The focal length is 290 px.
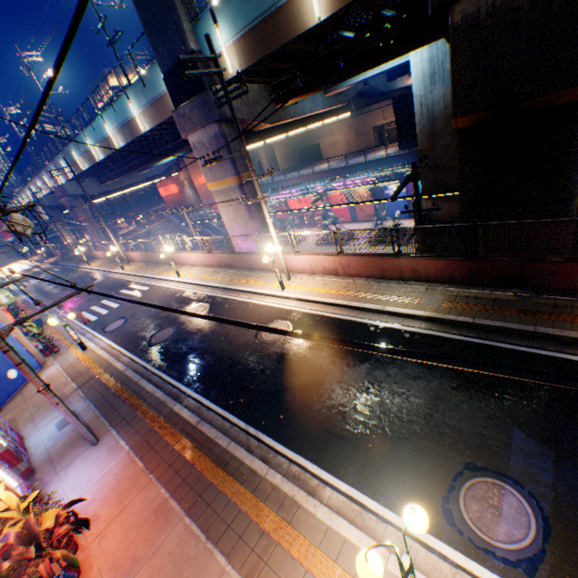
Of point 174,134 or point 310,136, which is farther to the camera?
point 310,136

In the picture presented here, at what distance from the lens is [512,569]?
4.26m

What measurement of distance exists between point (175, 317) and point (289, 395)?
929 cm

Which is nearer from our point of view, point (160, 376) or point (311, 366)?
point (311, 366)

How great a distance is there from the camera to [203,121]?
15.4 meters

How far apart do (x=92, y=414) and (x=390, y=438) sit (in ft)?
32.1

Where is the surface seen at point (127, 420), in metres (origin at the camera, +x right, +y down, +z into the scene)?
(-5.12, 4.17, 9.18)

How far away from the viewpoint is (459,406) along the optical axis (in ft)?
21.7

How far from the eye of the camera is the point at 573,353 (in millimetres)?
6895

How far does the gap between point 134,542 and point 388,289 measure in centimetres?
1023

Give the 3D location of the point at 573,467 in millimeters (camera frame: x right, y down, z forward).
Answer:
(4995, 3127, 5066)

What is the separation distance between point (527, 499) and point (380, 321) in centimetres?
578

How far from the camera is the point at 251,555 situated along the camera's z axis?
5.16 metres

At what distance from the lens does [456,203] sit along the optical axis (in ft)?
62.0

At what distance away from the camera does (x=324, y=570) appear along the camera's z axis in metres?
4.70

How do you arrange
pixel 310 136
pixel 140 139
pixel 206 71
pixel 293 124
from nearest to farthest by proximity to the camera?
pixel 206 71 < pixel 293 124 < pixel 140 139 < pixel 310 136

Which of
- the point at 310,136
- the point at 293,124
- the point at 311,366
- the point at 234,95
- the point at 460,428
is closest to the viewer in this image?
the point at 460,428

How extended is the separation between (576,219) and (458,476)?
6.96 metres

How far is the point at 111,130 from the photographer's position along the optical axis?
2288cm

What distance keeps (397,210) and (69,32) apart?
35.7 metres

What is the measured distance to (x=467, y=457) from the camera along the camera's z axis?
568 centimetres

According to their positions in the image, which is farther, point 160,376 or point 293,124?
point 293,124

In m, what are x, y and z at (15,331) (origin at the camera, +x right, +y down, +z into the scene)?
(-12.92, 2.03, 13.67)
